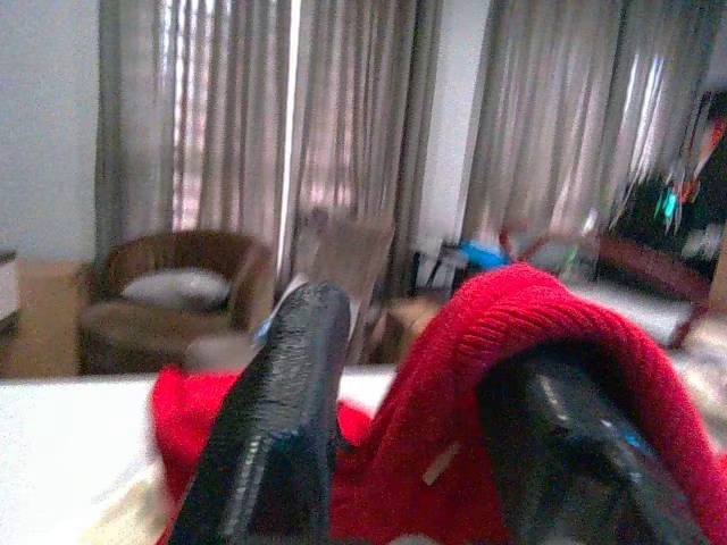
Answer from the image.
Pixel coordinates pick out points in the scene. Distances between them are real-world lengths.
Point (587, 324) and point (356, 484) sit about 0.061m from each other.
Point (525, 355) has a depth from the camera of 0.068m.
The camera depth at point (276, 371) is 0.065m.
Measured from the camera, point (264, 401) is 0.060m away.
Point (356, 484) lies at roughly 0.100m from the camera.
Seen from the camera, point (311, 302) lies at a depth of 0.086m.
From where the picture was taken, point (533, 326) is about 0.068m away.
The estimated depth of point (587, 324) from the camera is 0.067m.
